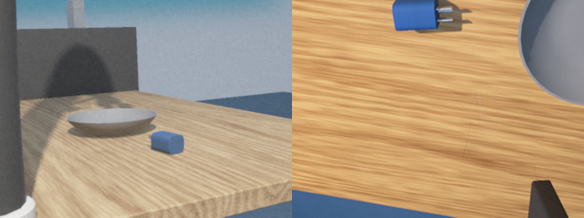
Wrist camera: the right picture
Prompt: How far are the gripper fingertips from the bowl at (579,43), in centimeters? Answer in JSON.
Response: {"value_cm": 34.5}

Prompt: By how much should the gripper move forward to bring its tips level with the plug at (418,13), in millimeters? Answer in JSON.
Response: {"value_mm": 289}

